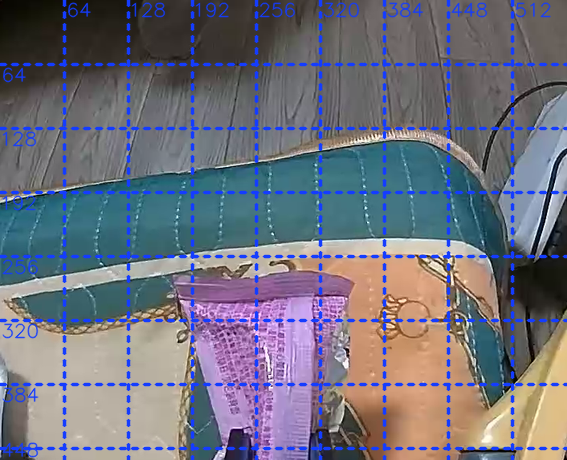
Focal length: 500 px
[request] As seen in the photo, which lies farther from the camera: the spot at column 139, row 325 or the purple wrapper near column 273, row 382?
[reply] The spot at column 139, row 325
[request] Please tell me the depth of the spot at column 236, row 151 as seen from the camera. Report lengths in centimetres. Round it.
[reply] 53 cm
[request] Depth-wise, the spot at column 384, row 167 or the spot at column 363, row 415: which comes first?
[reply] The spot at column 363, row 415
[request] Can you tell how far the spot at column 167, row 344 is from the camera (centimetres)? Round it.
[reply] 19 cm
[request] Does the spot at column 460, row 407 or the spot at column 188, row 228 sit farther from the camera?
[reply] The spot at column 188, row 228
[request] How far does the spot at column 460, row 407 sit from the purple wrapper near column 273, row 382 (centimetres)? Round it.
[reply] 8 cm
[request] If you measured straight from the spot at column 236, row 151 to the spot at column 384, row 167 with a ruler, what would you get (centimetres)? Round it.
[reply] 34 cm
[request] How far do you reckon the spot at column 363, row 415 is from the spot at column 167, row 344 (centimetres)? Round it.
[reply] 8 cm
